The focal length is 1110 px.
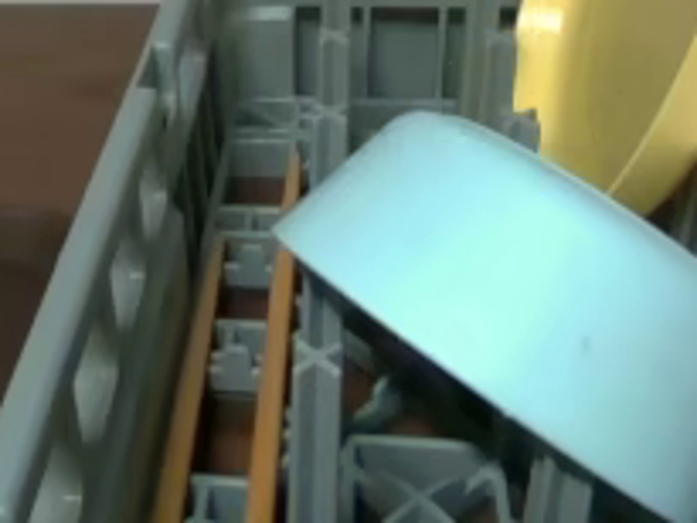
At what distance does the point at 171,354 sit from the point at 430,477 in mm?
80

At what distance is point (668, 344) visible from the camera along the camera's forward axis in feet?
0.79

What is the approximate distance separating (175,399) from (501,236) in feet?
0.44

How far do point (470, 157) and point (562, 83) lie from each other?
0.17m

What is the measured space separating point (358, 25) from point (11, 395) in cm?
28.8

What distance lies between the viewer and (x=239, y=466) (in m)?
0.32

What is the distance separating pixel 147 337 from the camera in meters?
0.30

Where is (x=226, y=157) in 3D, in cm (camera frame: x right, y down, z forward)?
(-5.0, -4.2, 44.1)

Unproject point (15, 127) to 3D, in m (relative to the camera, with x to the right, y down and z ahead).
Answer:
(-0.151, -0.061, 0.483)

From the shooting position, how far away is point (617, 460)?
0.23 metres

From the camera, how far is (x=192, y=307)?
0.36m

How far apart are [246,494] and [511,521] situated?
68mm

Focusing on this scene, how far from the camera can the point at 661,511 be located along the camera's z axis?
0.24 m

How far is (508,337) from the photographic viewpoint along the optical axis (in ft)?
0.76

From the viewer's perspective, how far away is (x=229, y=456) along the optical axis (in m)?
0.33

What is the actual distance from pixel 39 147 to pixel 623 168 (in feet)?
0.83

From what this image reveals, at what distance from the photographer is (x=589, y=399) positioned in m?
0.23

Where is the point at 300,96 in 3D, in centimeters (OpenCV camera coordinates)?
(-2.1, -7.1, 47.6)
